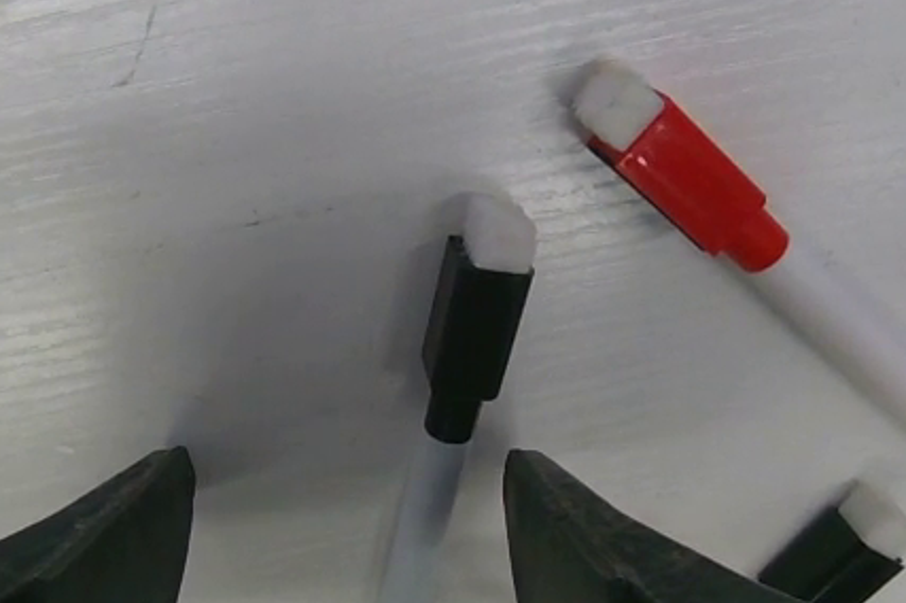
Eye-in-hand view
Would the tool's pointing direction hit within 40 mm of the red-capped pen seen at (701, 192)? No
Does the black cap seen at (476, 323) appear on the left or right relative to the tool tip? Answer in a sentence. Measured against the claw, the black cap seen at (476, 323) lies right.
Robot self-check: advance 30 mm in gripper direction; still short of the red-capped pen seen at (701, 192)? No
